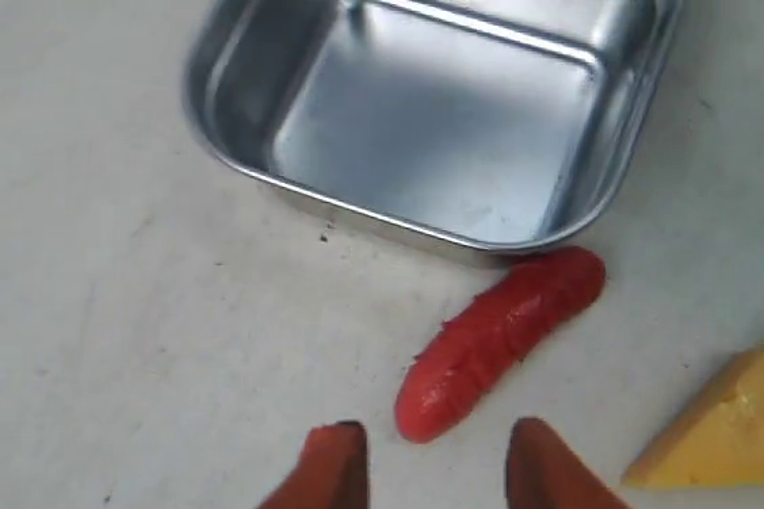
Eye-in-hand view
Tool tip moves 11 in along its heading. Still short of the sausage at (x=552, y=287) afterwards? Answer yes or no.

no

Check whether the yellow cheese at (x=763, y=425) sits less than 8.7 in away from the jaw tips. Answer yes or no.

yes

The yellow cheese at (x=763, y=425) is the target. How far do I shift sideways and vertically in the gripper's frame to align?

right by 4.0 in, down by 1.6 in

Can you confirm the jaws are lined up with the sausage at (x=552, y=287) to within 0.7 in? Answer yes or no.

no

